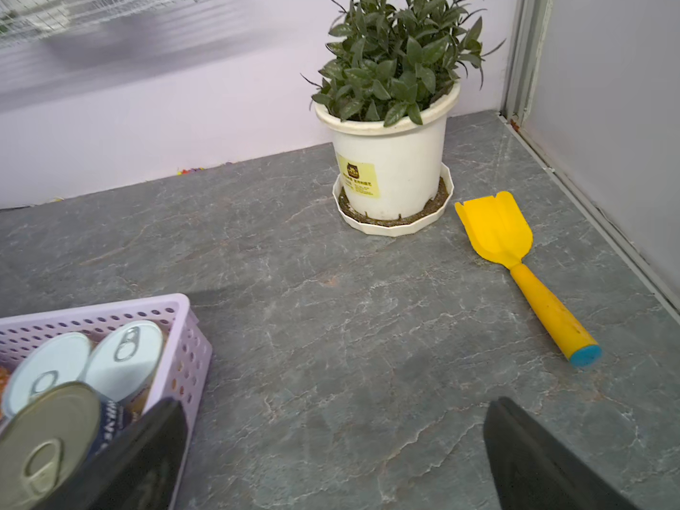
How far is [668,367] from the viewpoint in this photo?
27.9cm

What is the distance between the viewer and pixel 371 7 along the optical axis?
1.015 feet

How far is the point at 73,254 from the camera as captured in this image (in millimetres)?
503

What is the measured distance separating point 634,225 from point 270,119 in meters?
0.530

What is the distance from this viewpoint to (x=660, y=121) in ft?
1.098

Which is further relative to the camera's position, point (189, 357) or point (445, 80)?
point (445, 80)

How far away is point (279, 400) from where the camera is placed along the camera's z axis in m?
0.309

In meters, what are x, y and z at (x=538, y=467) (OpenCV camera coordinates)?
(0.045, 0.045, 0.077)

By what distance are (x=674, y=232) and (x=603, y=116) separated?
0.158 metres

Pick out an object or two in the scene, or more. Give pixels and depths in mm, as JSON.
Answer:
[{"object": "yellow sticker", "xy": [359, 181], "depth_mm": 389}, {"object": "white plant pot", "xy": [392, 164], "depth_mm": 361}]

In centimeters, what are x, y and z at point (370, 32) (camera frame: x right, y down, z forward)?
(3.0, -20.4, 30.8)

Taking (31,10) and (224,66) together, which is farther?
(224,66)

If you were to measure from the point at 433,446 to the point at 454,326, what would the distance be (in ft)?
0.344

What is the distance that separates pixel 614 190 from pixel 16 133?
3.139ft

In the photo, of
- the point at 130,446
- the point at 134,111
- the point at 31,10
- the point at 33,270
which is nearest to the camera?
the point at 130,446

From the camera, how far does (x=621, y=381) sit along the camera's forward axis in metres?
0.277

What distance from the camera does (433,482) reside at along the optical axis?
254 mm

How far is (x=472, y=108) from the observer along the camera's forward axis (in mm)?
588
